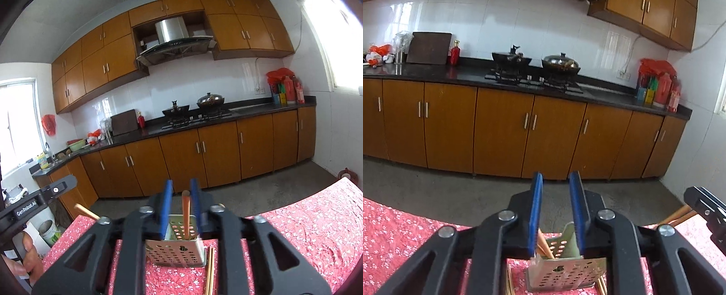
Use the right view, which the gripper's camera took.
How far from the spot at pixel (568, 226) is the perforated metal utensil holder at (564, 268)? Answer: The distance is about 0.07 m.
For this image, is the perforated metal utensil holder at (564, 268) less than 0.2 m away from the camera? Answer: No
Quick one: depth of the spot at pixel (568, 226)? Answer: I'd say 0.29 m.
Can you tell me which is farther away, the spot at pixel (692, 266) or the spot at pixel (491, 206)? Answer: the spot at pixel (491, 206)
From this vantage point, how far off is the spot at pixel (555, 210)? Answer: Roughly 1.37 m from the viewpoint.
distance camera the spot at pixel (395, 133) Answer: About 1.18 m from the camera.
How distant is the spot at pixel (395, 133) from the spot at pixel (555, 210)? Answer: They're about 1.33 m apart.
